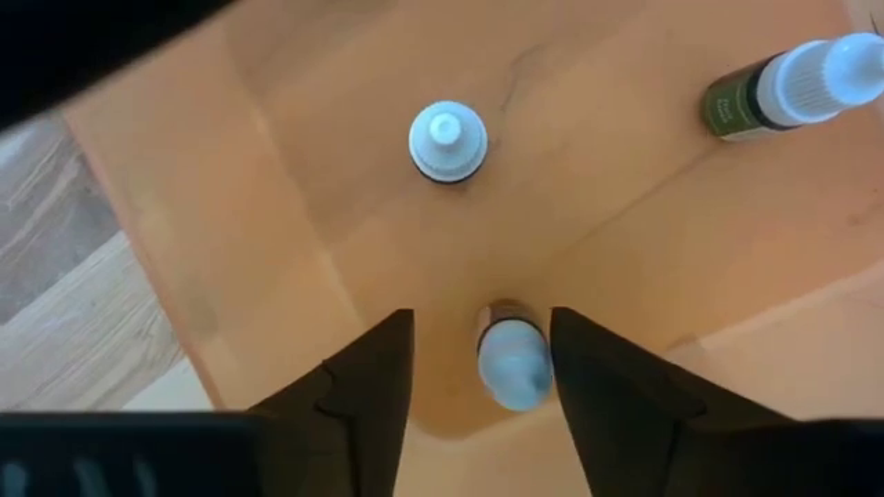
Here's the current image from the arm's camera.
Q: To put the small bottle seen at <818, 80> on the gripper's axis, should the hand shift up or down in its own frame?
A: Up.
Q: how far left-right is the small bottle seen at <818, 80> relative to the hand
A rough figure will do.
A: 7 centimetres to the right.
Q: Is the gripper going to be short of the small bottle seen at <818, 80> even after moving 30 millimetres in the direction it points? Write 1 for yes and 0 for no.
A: 0
